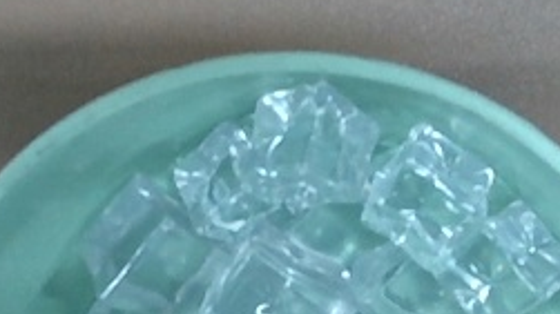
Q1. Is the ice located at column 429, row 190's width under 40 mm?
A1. Yep.

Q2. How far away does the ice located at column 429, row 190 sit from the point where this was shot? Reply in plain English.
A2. 161 mm from the camera.

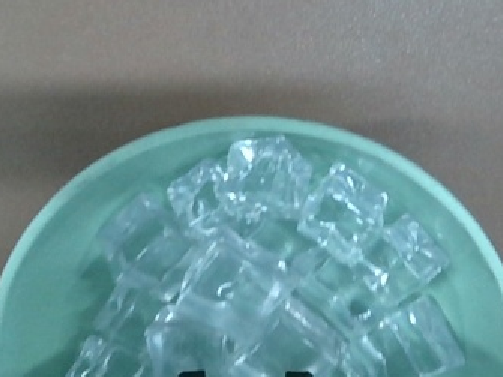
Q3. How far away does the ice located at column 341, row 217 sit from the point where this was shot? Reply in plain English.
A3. 164 mm from the camera.

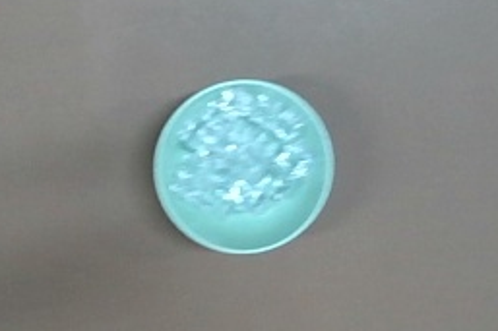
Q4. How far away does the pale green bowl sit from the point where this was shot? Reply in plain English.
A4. 595 mm from the camera.

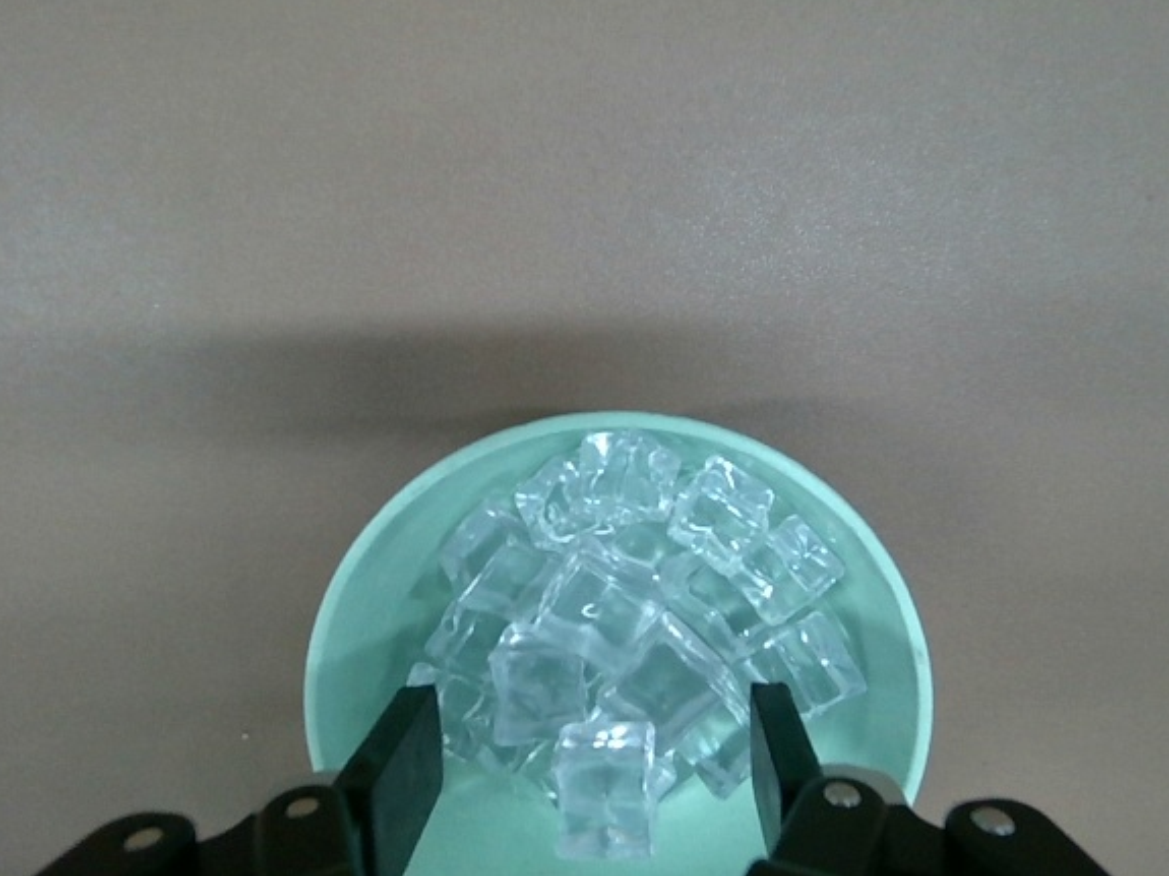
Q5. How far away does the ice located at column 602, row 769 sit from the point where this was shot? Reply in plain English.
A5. 188 mm from the camera.

